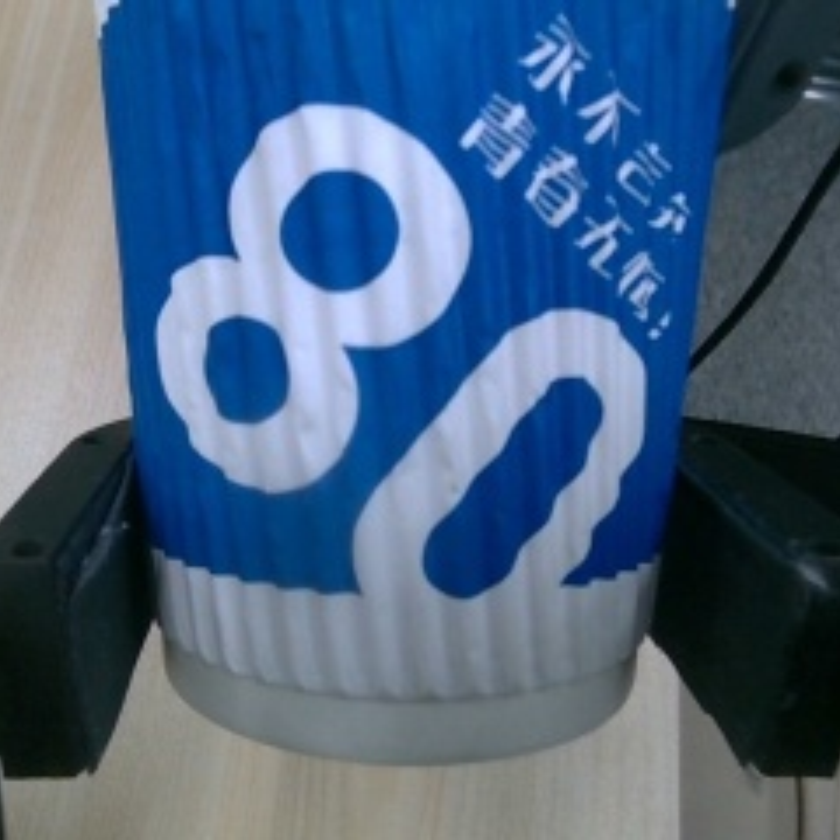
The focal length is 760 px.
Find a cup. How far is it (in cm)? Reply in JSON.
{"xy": [414, 166], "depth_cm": 6.0}
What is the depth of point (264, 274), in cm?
6.5
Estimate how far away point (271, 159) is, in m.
0.06
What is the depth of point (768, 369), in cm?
98.2
